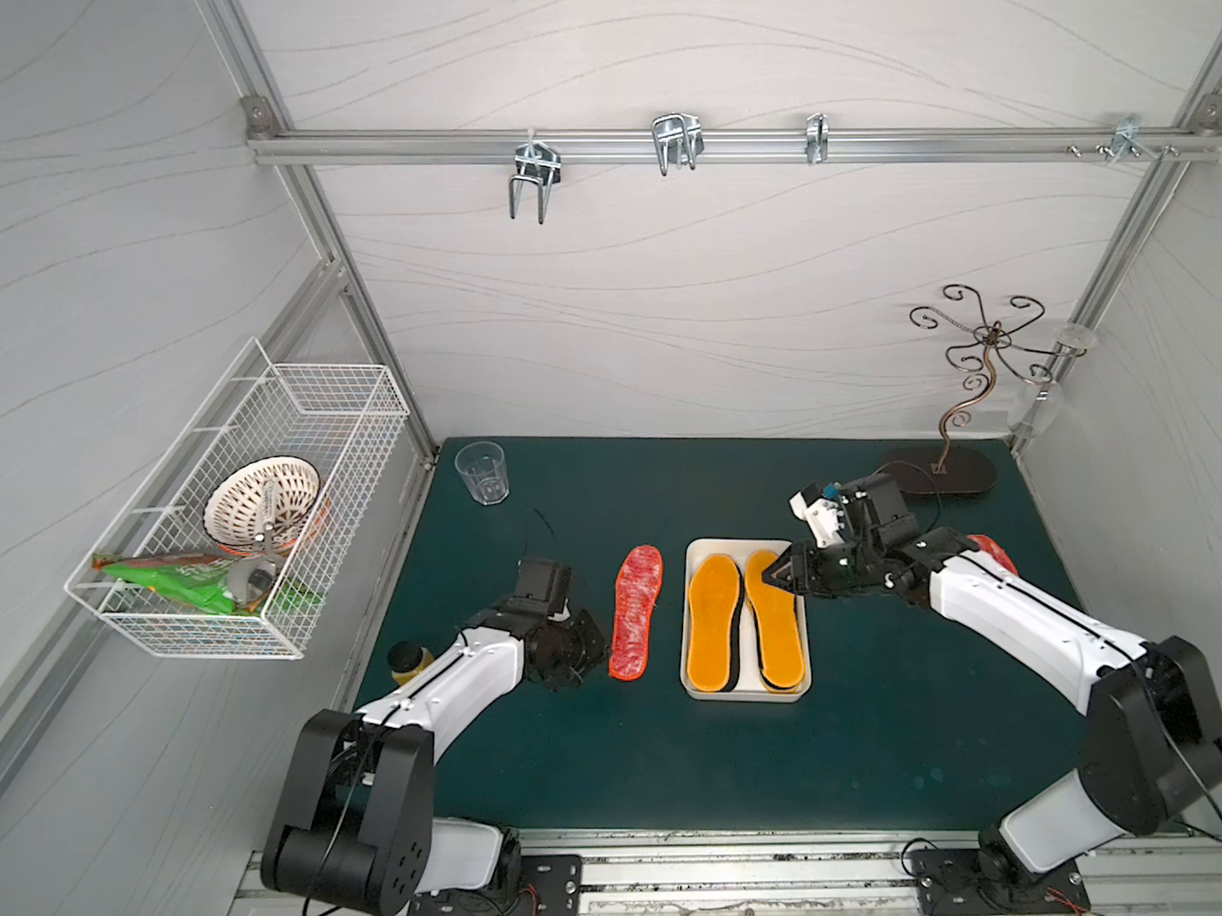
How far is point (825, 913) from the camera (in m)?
0.743
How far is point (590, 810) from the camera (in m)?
0.825
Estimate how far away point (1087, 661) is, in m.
0.479
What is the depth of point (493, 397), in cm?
118.1
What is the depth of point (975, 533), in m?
1.103
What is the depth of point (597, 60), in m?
0.778
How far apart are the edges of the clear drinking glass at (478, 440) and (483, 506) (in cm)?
12.0
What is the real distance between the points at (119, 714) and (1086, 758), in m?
0.867
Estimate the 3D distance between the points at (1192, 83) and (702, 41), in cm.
63.5
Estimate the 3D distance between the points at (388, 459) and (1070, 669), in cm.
76.7
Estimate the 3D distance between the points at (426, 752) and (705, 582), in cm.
60.8
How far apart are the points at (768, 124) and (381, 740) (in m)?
0.845
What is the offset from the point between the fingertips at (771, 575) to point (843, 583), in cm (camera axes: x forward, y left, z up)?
-10.9, -7.5, 0.4
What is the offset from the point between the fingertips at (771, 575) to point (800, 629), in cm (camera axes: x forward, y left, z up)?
8.8, -5.4, -9.2
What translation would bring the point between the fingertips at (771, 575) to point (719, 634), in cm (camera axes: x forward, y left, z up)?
9.4, 6.9, -10.1
